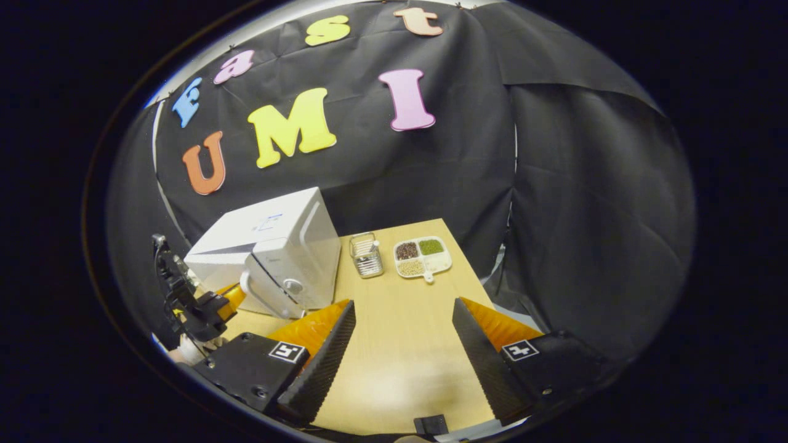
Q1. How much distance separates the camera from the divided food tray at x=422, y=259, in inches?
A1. 22.3 in

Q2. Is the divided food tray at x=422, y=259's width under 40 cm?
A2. yes

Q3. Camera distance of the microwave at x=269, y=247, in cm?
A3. 31.9 cm

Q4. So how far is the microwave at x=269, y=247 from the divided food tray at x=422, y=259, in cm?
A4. 41.1 cm

